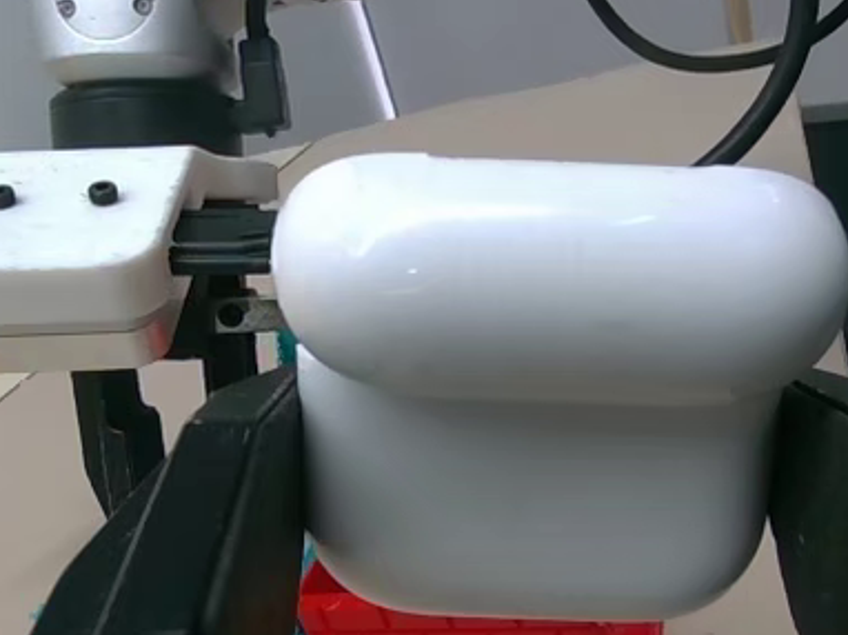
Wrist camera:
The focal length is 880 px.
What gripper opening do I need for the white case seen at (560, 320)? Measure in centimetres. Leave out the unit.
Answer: 4.7
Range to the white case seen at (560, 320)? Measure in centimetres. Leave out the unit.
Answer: 7.2
